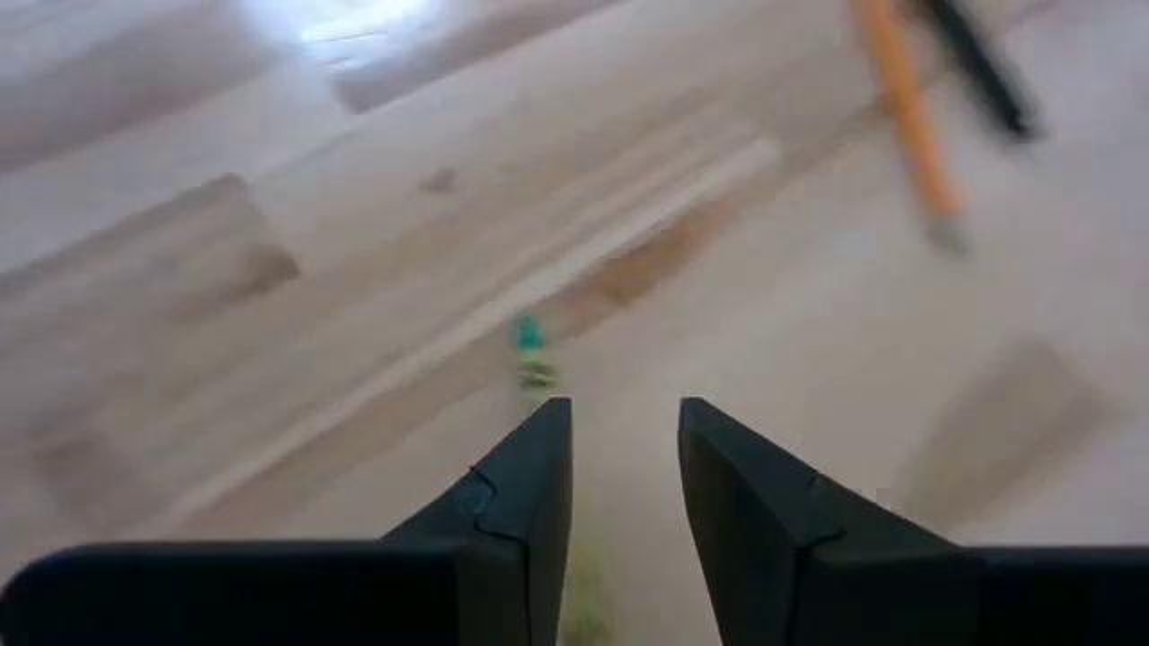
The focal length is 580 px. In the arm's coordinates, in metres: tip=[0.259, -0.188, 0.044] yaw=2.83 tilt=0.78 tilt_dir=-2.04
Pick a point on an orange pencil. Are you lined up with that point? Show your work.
Orange pencil: pixel (903, 101)
Going straight down, the gripper lands at: (590, 472)
Gap right in the image ≈ 0.118 m
Gap up in the image ≈ 0.138 m
Image right, in the arm's axes = (cos(yaw), sin(yaw)) = (cos(2.83), sin(2.83)) = (-0.952, 0.307)
Image up, in the arm's axes = (-sin(yaw), cos(yaw)) = (-0.307, -0.952)
Move = gap right × image right + gap up × image up = 0.118 × (-0.952, 0.307) + 0.138 × (-0.307, -0.952) = (-0.155, -0.095) m
Goal = tip + move = (0.259, -0.188) + (-0.155, -0.095) = (0.104, -0.283) m
Distance to move = √((-0.155)² + (-0.095)²) = 0.182 m
Lined up (within 0.02 m)? 0.182 ≥ 0.02, so no
